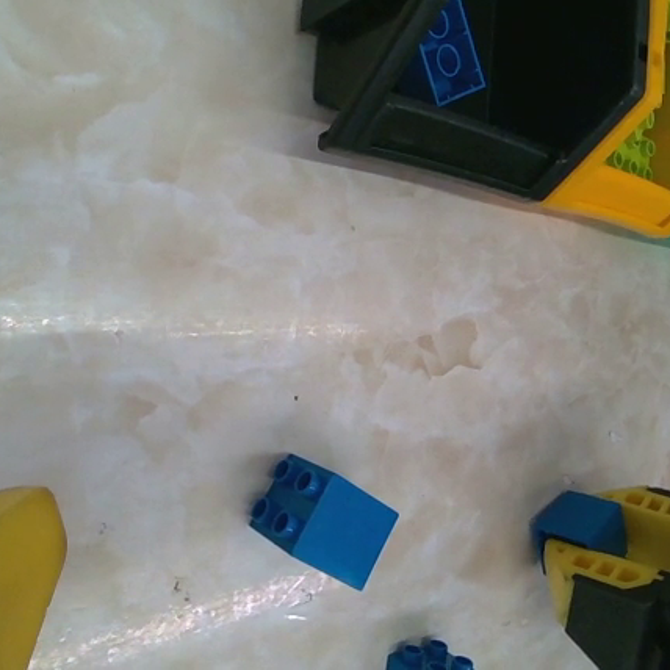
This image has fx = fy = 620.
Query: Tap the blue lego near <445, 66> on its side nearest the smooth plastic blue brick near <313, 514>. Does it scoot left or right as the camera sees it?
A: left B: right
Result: B: right
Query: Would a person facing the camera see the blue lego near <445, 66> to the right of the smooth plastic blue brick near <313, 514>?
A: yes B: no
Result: B: no
